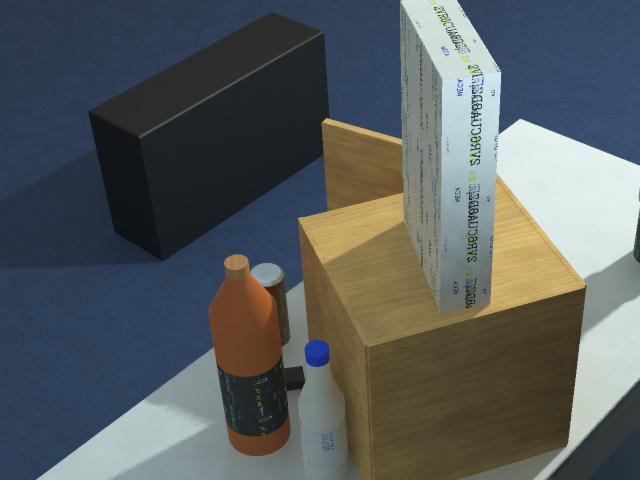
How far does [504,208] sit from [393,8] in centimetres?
265.4

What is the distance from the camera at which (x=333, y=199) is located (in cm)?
175.1

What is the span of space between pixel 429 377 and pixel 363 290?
5.18 inches

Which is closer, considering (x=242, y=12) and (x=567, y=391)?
(x=567, y=391)

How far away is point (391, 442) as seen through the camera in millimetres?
1405

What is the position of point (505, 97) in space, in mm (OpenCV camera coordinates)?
(579, -445, 3504)

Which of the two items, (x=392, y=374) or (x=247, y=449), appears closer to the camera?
(x=392, y=374)

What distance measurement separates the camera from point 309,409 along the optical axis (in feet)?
4.62

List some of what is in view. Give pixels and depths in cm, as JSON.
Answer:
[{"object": "box", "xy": [449, 149], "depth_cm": 118.6}]

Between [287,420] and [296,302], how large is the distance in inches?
11.18

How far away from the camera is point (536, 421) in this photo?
147.3 cm

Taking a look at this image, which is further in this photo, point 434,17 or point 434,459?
point 434,459

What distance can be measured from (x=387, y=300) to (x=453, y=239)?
0.13 meters

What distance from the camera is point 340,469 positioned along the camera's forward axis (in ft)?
4.85

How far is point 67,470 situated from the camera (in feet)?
5.07

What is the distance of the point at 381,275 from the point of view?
4.555ft

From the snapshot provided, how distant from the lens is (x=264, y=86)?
299.0 cm

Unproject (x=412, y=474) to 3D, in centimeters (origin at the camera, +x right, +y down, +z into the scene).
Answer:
(12.0, 30.4, 145.6)
